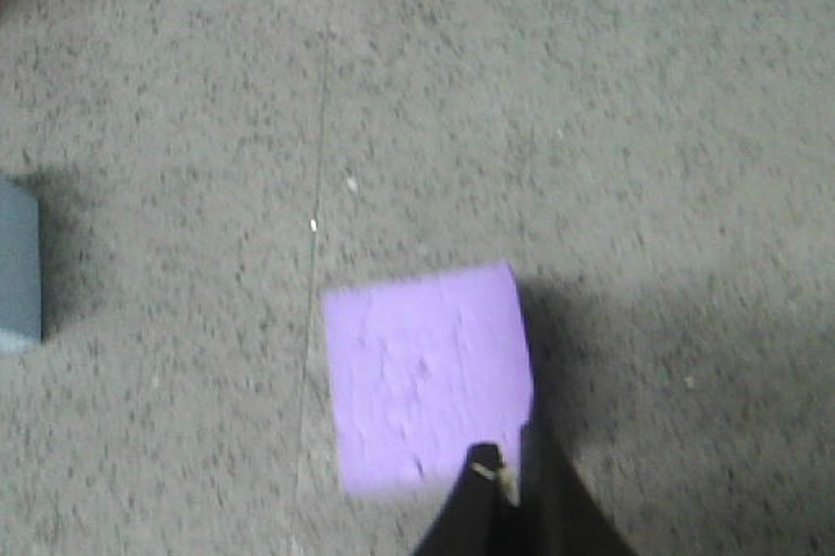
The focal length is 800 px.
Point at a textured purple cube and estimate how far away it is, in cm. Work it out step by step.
Location: (429, 354)
Endpoints: (413, 279), (444, 482)
Apparent size = sqrt((444 - 413)^2 + (482 - 279)^2) = 205 px
True size: about 6.0 cm
Depth = focal length * true size / apparent size = 800 * 6.0 / 205 = 23.4 cm
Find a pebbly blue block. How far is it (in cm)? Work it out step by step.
Location: (10, 210)
Endpoints: (12, 183), (12, 350)
Apparent size = 350 - 183 = 167 px
True size: about 6.2 cm
Depth = focal length * true size / apparent size = 800 * 6.2 / 167 = 29.7 cm
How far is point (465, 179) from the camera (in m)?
0.32
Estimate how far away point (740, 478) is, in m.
0.28
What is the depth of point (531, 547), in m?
0.09
